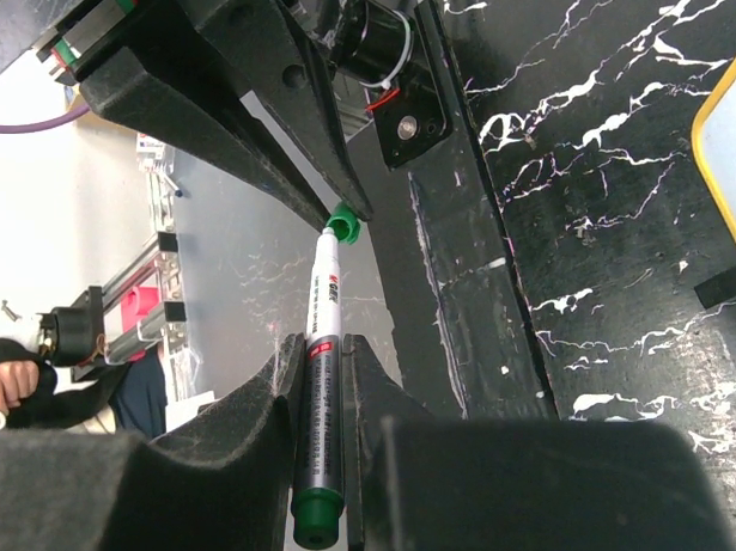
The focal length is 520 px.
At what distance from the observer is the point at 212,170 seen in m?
0.699

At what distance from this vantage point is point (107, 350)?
2.908ft

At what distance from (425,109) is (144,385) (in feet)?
2.303

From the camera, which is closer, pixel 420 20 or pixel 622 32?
pixel 622 32

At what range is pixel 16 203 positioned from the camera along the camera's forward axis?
1.967m

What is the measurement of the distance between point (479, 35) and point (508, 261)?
0.577ft

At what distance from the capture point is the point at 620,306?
316mm

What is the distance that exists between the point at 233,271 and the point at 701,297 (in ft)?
1.667

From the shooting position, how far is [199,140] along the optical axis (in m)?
0.177

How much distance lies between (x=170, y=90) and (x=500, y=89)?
0.290 metres

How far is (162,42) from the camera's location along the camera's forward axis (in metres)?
0.152

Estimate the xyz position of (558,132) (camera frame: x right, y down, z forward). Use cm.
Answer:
(12.6, -9.6, 35.0)

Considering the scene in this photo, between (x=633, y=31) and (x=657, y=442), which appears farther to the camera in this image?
(x=633, y=31)

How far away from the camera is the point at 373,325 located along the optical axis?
1.512 ft

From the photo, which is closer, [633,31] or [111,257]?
[633,31]

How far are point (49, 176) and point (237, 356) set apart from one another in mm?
1916

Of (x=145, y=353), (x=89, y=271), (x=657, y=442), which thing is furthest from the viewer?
(x=89, y=271)

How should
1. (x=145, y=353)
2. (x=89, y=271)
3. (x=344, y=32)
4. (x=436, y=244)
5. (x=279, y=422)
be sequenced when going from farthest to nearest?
(x=89, y=271)
(x=145, y=353)
(x=436, y=244)
(x=344, y=32)
(x=279, y=422)

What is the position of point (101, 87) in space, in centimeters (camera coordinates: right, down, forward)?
(-7.7, -5.4, 14.6)

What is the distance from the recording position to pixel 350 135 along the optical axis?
1.642ft

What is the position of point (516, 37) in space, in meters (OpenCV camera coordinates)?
(0.106, -0.171, 0.377)

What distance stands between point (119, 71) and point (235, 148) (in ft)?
0.160

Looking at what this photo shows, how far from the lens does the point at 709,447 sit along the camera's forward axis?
279mm
